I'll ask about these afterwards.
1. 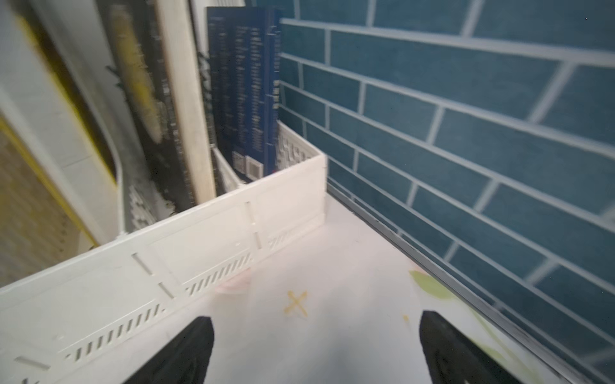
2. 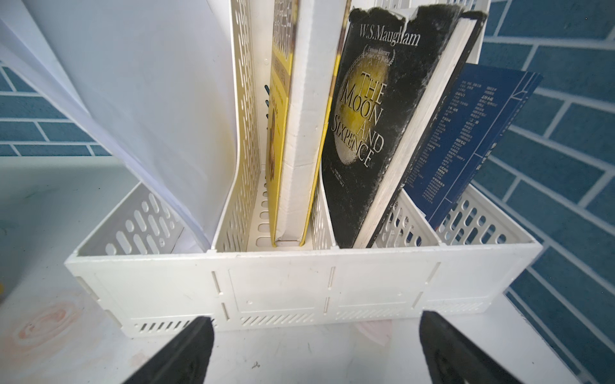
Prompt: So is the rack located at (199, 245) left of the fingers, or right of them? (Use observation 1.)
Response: Left.

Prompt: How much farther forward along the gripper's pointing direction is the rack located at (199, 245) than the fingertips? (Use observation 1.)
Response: 77 mm.

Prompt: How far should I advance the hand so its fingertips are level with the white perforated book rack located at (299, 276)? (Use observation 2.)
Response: 52 mm.

